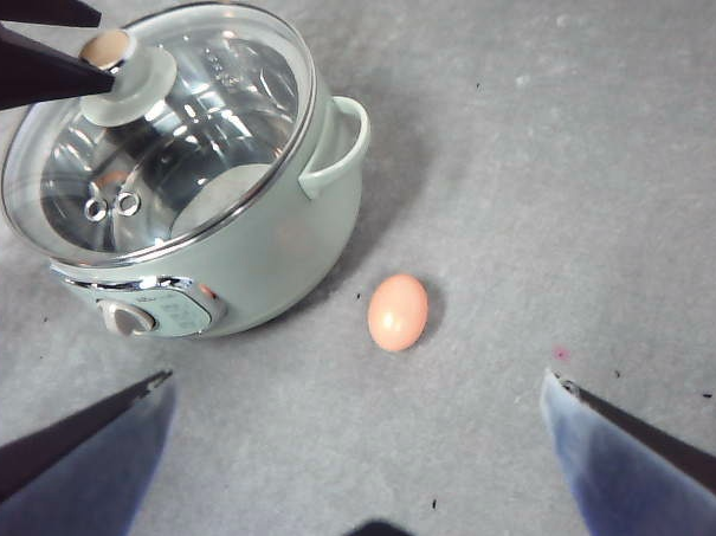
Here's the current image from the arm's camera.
Question: Would you say the lid located at (161, 129) is left or right of the gripper?
Options: right | left
Answer: left

Question: Compute the up-down displacement of the knob located at (126, 73) from the gripper's pointing axis in the gripper frame.
Options: 73 millimeters up | 73 millimeters down
Answer: 73 millimeters up

Question: Tell me the sideways distance I'd have to cover to line up with the knob located at (126, 73).
Options: 151 millimeters left | 151 millimeters right
Answer: 151 millimeters left

Question: Is the gripper pointing at the egg located at (397, 311) tightly enough, meaning within 40 millimeters?
Options: No | Yes
Answer: No

Question: From the tips of the fingers, how far forward along the approach axis is the egg located at (397, 311)?
Options: 127 millimeters | 71 millimeters | 226 millimeters
Answer: 226 millimeters

Question: Where does the pot located at (260, 256) sit laterally compared with the fingertips?
Options: 73 millimeters right | 73 millimeters left
Answer: 73 millimeters left

